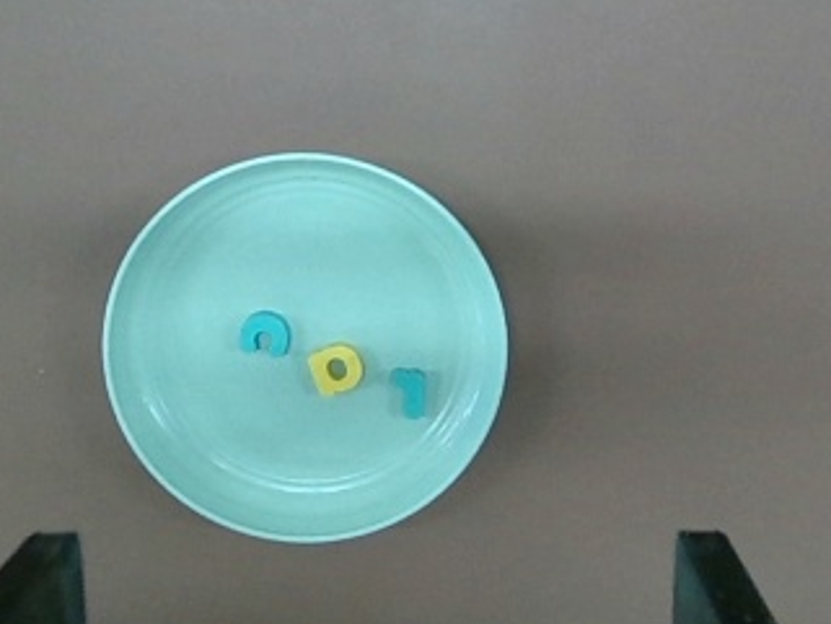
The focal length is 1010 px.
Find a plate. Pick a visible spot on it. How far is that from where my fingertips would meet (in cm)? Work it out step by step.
Where the fingertips would meet: at (382, 553), depth ≈ 16.4 cm
Plate: at (324, 242), depth ≈ 50.7 cm
Forward = object depth − fingertip depth = 50.7 − 16.4 = 34.3 cm
Right of the fingertips ≈ -5.0 cm
Down from the fingertips ≈ -2.8 cm
Total distance = √(forward² + right² + down²) = √(34.3² + (-5.0)² + (-2.8)²) = 34.8 cm
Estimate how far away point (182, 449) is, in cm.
51.0
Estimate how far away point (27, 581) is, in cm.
13.2
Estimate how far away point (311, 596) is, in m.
0.535
